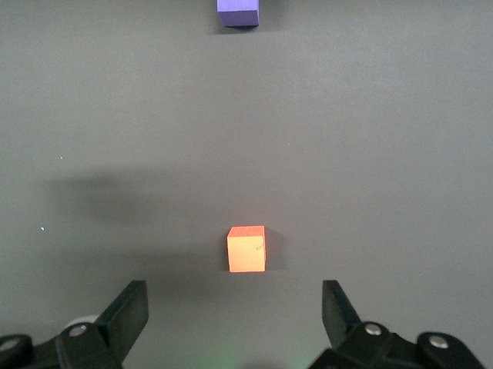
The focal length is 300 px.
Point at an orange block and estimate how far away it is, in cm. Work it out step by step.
Pixel: (246, 249)
Opposite edges: (245, 226), (247, 271)
Span in the image = sqrt((247 - 245)^2 + (271 - 226)^2) = 45 px
True span: about 8.1 cm
Distance from the camera = focal length * true span / span in the image = 300 * 8.1 / 45 = 54.0 cm
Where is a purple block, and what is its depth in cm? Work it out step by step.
Pixel: (237, 13)
Opposite edges: (218, 13), (258, 13)
Span in the image = 258 - 218 = 40 px
True span: about 6.2 cm
Distance from the camera = focal length * true span / span in the image = 300 * 6.2 / 40 = 46.5 cm
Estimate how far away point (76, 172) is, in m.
0.570
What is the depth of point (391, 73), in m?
0.497
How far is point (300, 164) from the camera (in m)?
0.531
